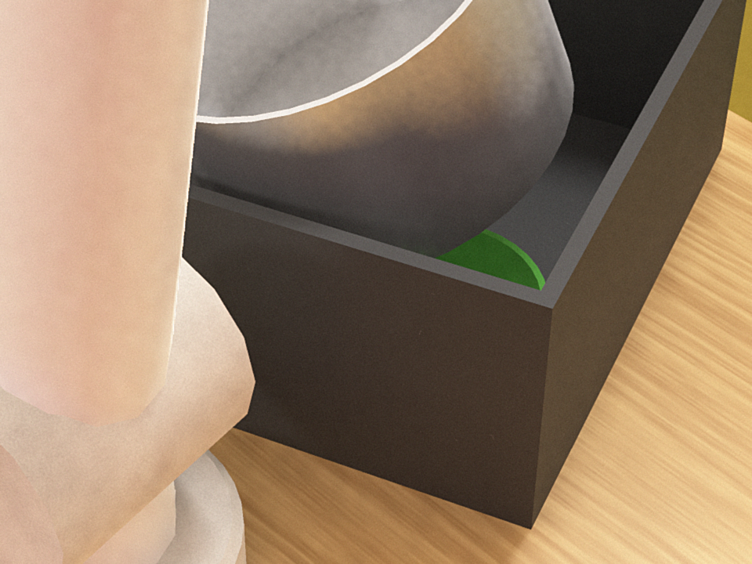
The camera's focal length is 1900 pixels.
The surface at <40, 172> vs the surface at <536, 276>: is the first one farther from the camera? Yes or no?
no
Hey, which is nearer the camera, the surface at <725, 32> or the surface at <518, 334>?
surface at <518, 334>
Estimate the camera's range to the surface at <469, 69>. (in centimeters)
70
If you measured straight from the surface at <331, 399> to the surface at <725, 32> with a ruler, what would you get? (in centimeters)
25
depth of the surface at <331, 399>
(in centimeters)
75
